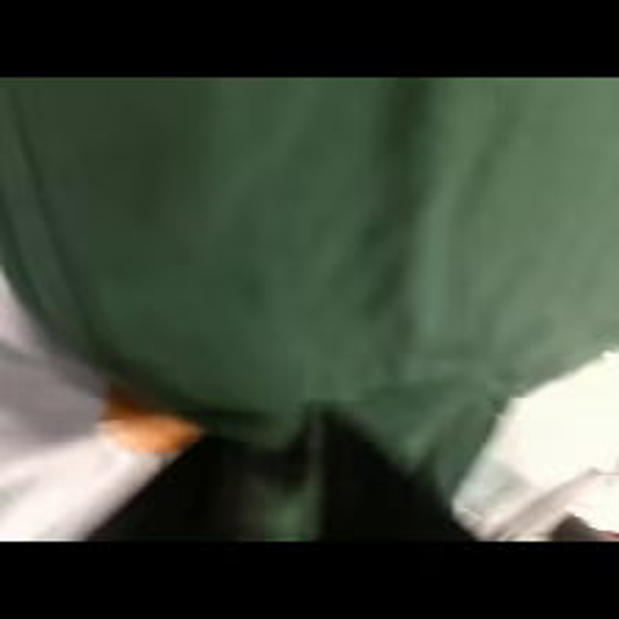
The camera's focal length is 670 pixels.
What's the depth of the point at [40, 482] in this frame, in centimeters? 17.6 centimeters
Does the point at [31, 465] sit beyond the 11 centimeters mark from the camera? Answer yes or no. yes
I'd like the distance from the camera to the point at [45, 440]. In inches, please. 6.7 inches
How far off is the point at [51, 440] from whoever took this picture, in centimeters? 17.2 centimeters
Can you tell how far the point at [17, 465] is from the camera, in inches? 6.7 inches
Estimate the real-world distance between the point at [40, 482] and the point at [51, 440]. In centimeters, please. 1.3 centimeters
